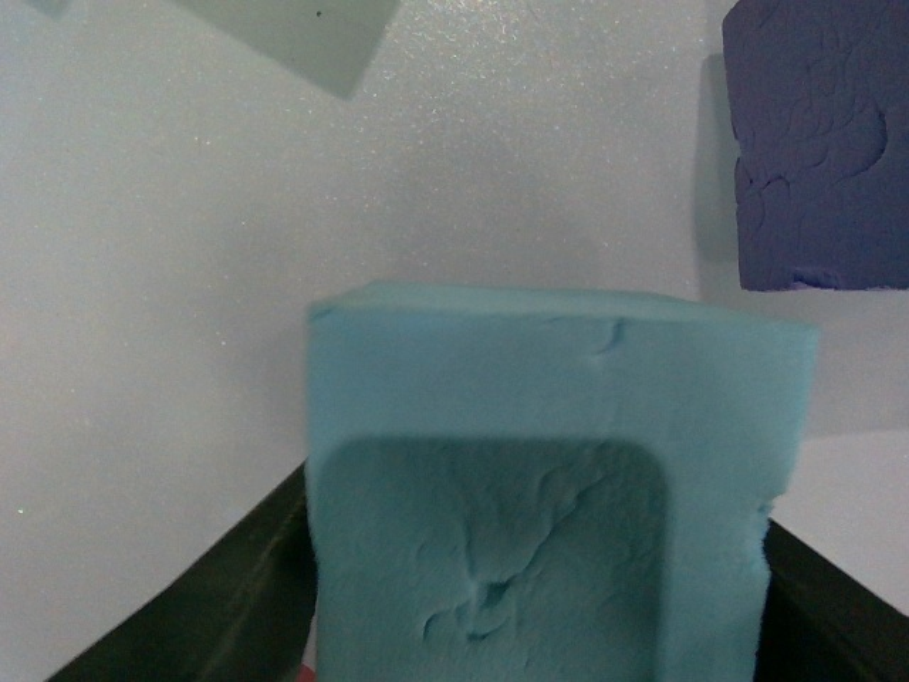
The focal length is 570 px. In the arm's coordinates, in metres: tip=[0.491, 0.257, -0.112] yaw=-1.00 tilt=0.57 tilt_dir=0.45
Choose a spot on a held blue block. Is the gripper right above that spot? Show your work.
Held blue block: at (561, 498)
Spot straight below the gripper: (499, 474)
Gap right in the picture ≈ 0.001 m
Gap up in the picture ≈ 0.004 m
Picture right, in the arm's axes = (cos(yaw), sin(yaw)) = (cos(-1.00), sin(-1.00)) = (0.540, -0.841)
Picture up, in the arm's axes = (-sin(yaw), cos(yaw)) = (0.841, 0.540)
Move = gap right · picture right + gap up · picture up = 0.001 · (0.540, -0.841) + 0.004 · (0.841, 0.540) = (0.004, 0.001) m
New position = tip + move = (0.491, 0.257) + (0.004, 0.001) = (0.495, 0.258) m
Distance to move = √(0.004² + 0.001²) = 0.004 m
Lined up (within 0.02 m)? 0.004 < 0.02, so yes
